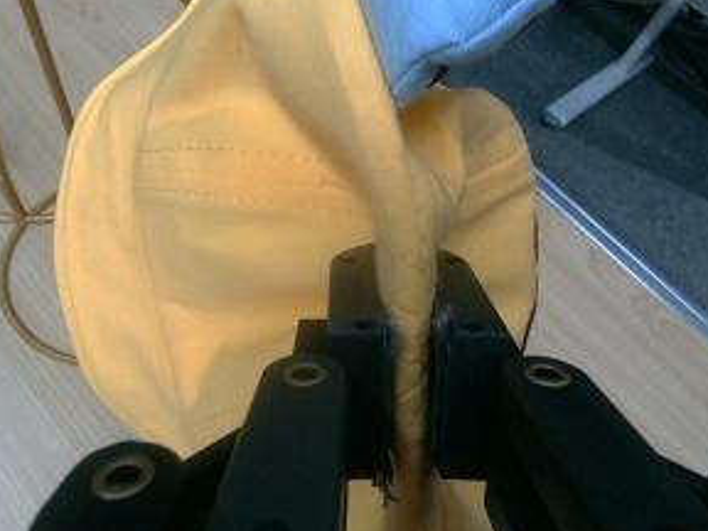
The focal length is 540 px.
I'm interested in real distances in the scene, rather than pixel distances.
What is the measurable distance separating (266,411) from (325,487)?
1.5cm

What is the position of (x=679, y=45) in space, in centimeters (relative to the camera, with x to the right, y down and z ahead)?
(105.4, -71.3, 174.7)

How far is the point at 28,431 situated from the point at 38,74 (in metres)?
0.312

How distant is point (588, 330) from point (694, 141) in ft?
4.583

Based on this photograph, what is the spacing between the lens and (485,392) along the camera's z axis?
80 millimetres

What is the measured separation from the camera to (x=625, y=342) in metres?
0.442

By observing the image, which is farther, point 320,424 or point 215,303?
point 215,303

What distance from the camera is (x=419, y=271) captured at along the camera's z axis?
0.286ft

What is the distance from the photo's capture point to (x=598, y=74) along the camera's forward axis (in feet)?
5.035

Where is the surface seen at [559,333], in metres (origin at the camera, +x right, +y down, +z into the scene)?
(0.165, 0.055, 0.434)

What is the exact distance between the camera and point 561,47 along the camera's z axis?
1622mm

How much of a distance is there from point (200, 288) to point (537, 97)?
1527 mm

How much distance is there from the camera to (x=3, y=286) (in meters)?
0.365

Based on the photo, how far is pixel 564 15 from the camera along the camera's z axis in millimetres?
1707

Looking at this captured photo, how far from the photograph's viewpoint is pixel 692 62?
5.630 ft

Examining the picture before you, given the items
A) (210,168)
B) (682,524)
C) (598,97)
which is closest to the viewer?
(682,524)

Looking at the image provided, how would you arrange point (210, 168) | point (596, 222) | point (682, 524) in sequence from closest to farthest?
point (682, 524), point (210, 168), point (596, 222)

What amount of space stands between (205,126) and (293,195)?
0.031 meters

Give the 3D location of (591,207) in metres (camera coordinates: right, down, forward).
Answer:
(0.587, -0.143, 1.335)

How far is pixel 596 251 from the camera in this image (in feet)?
1.579

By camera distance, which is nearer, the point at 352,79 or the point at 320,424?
the point at 320,424

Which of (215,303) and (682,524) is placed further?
(215,303)

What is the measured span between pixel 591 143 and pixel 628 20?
24.38 inches
